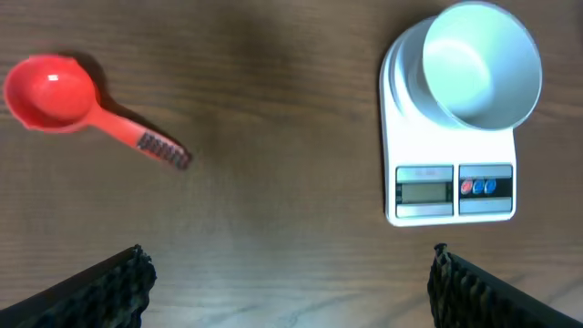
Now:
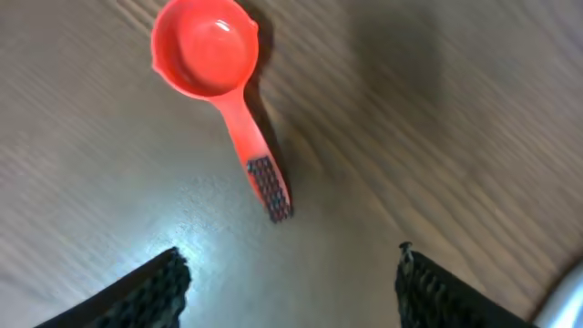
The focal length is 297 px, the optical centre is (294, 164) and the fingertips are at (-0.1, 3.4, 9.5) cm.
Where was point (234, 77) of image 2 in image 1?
[88, 102]
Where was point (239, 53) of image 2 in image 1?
[81, 87]
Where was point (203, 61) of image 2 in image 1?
[62, 106]
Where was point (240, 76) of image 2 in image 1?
[91, 98]
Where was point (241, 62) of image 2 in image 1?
[87, 91]
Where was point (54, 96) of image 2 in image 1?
out of view
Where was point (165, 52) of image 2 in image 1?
[28, 115]
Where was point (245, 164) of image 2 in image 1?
[135, 146]
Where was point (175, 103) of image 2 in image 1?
[60, 143]
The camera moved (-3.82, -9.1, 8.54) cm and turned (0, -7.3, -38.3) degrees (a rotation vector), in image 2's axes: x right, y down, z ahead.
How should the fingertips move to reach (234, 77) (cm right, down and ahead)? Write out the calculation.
Match in image 1: (88, 102)
Lens distortion: small
Without the rotation = (88, 102) rotated by (0, 7.3, 38.3) degrees = (213, 10)
Parallax in y = 10 - 77 = -67 px
Pixels from centre = 10 - 164 = -154 px
Depth = (focal length * move down - pixels from centre * move ahead) / parallax = (297 * (-9.1) - (-154) * 8.54) / (-67) = (-2702.7 - (-1315.16)) / (-67) = -1387.54 / (-67) = 20.7 cm
Right of the camera = (x - centre x) * depth / focal length = (234 - 294) * 20.7 / 297 = -4.2 cm
Down from the camera = (y - centre y) * depth / focal length = (77 - 164) * 20.7 / 297 = -6.1 cm
Offset = (right, down, depth) - fingertips = (-4.2, -6.1, 20.7) - (-0.1, 3.4, 9.5) = (-4.1, -9.5, 11.2) cm
Between the fingers? no
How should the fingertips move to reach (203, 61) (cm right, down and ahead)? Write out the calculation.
Match in image 1: (62, 106)
Lens distortion: small
Without the rotation = (62, 106) rotated by (0, 7.3, 38.3) degrees = (192, 0)
Parallax in y = 0 - 61 = -61 px
Pixels from centre = 0 - 164 = -164 px
Depth = (focal length * move down - pixels from centre * move ahead) / parallax = (297 * (-9.1) - (-164) * 8.54) / (-61) = (-2702.7 - (-1400.56)) / (-61) = -1302.14 / (-61) = 21.3 cm
Right of the camera = (x - centre x) * depth / focal length = (203 - 294) * 21.3 / 297 = -6.5 cm
Down from the camera = (y - centre y) * depth / focal length = (61 - 164) * 21.3 / 297 = -7.4 cm
Offset = (right, down, depth) - fingertips = (-6.5, -7.4, 21.3) - (-0.1, 3.4, 9.5) = (-6.4, -10.8, 11.8) cm
Between the fingers? no
